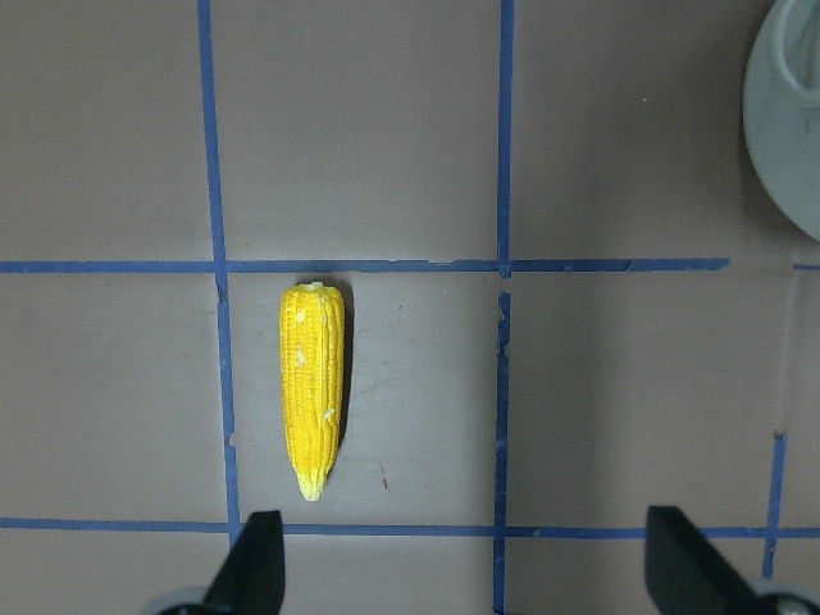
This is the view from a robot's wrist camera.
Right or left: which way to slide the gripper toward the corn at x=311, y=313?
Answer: left
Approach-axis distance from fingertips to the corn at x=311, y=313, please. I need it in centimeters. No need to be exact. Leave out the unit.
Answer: 31
